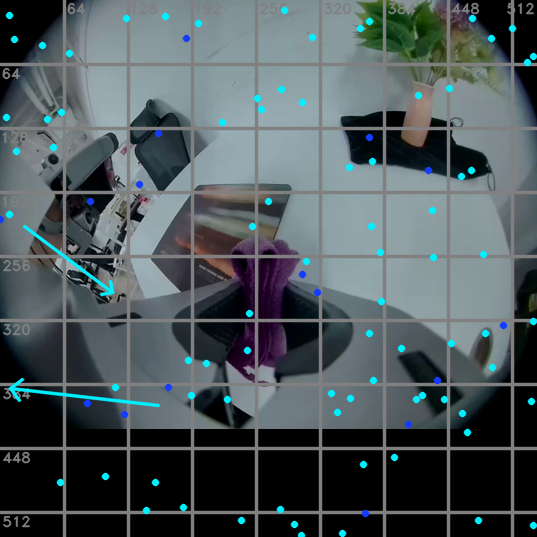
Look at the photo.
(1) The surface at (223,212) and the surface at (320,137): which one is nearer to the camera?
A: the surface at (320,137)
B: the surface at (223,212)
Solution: B
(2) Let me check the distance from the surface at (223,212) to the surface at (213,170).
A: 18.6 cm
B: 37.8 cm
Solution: A
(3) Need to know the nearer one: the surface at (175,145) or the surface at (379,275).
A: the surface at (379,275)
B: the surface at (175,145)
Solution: A
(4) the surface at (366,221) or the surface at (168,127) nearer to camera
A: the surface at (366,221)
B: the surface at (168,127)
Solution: A
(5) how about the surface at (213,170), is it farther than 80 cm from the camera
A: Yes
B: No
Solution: B
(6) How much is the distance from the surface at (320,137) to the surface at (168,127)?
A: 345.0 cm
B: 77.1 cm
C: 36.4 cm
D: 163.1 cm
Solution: B
